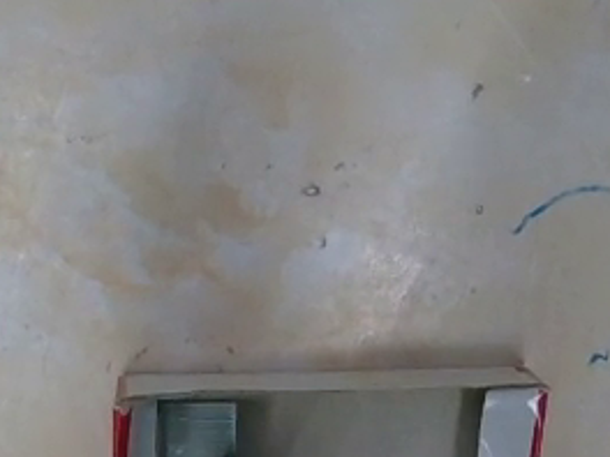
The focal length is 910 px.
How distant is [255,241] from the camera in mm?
141

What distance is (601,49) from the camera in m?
0.142

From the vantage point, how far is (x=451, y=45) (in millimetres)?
139

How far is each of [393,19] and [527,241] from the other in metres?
0.040

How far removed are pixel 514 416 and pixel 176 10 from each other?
0.084 metres

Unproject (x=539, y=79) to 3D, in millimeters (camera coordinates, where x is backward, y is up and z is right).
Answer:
(-142, 22, 35)

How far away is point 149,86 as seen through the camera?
135 millimetres

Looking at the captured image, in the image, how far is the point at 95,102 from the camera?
134 millimetres

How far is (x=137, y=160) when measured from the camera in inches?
5.38

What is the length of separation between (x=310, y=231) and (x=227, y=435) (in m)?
0.037

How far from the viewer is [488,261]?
147 mm

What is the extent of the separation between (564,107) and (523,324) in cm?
3.5

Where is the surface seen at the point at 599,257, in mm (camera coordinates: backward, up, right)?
(-149, -5, 47)

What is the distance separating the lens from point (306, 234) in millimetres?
142

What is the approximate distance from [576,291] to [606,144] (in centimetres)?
2.4

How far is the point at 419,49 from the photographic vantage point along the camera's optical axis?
139mm

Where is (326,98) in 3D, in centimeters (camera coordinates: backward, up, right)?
(-13.8, 1.9, 0.3)

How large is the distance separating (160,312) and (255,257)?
0.017 m
